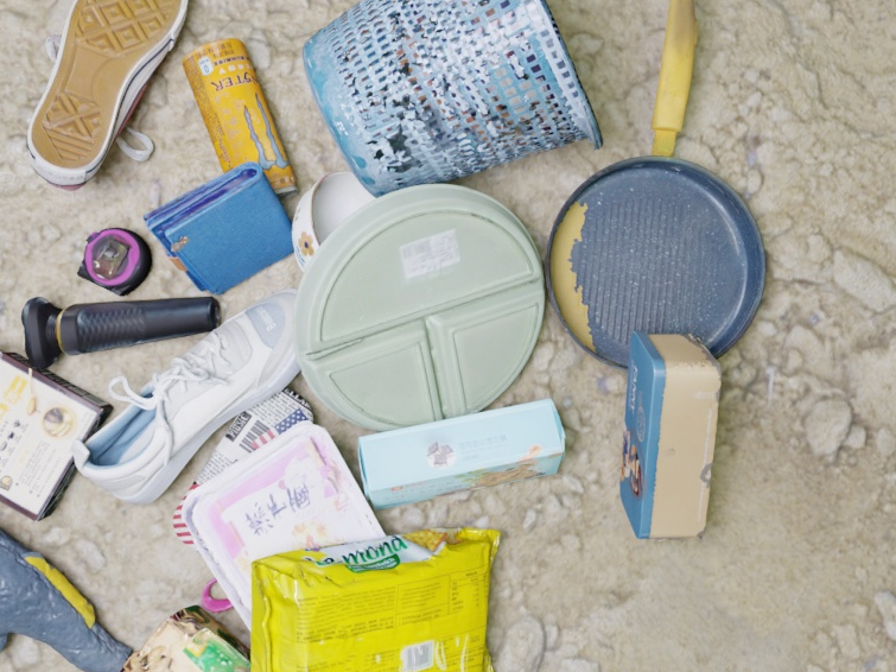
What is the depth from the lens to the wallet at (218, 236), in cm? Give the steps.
Opposite edges: (166, 253), (276, 193)
True size across the line of sight: about 10.6 cm
Apparent size = sqrt((276 - 166)^2 + (253 - 193)^2) = 125 px
Focal length: about 1090 px
Depth = focal length * true size / apparent size = 1090 * 10.6 / 125 = 92.4 cm
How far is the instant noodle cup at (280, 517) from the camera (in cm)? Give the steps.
Opposite edges: (207, 566), (351, 472)
True size across the line of sight: about 14.6 cm
Apparent size = sqrt((351 - 207)^2 + (566 - 472)^2) = 172 px
Depth = focal length * true size / apparent size = 1090 * 14.6 / 172 = 92.5 cm
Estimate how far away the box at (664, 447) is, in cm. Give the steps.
Opposite edges: (677, 333), (661, 538)
True size across the line of sight: about 17.5 cm
Apparent size = sqrt((677 - 661)^2 + (538 - 333)^2) = 206 px
Depth = focal length * true size / apparent size = 1090 * 17.5 / 206 = 92.6 cm
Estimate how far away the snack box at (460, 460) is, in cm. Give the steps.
Opposite edges: (360, 474), (564, 434)
True size across the line of sight: about 18.0 cm
Apparent size = sqrt((564 - 360)^2 + (474 - 434)^2) = 208 px
Depth = focal length * true size / apparent size = 1090 * 18.0 / 208 = 94.3 cm
